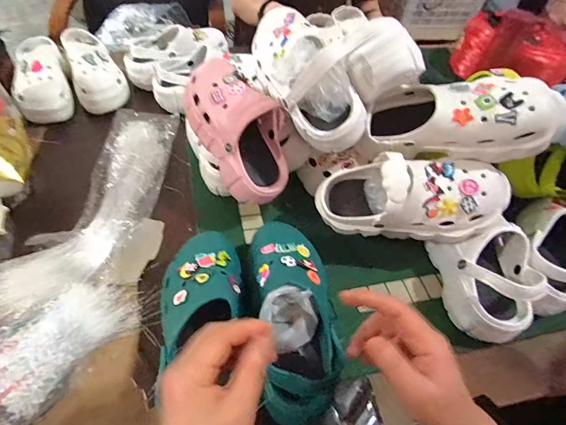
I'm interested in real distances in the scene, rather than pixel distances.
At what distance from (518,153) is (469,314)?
23.5cm

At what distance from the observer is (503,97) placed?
461 millimetres

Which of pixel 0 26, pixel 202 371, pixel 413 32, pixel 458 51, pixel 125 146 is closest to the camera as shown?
pixel 202 371

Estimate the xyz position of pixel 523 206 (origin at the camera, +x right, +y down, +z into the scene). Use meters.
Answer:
(0.425, -0.013, 0.636)

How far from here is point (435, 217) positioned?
50.3cm

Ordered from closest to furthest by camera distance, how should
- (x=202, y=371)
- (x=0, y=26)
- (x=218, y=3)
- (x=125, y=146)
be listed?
(x=202, y=371)
(x=125, y=146)
(x=218, y=3)
(x=0, y=26)

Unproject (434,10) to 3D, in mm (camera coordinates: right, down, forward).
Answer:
(1013, -1368, 2312)

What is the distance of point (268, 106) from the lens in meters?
0.519

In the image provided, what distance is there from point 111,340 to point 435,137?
538mm

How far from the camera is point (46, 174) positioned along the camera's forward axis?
2.165ft

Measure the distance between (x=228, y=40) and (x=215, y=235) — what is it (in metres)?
0.971

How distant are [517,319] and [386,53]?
41.4 centimetres

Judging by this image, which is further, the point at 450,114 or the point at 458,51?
the point at 458,51

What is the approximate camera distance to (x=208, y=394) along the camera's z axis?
0.237m

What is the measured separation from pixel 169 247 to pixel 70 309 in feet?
0.551

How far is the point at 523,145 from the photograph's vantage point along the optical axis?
0.475m

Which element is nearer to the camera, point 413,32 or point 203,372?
point 203,372

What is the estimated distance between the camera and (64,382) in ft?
1.442

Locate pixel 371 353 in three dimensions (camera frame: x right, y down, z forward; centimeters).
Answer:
(7.8, 12.4, 31.5)

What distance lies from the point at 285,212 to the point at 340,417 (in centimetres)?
34.0

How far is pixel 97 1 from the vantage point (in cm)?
122.5

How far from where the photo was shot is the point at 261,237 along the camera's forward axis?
53.1 centimetres

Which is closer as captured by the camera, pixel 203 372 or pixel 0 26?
pixel 203 372
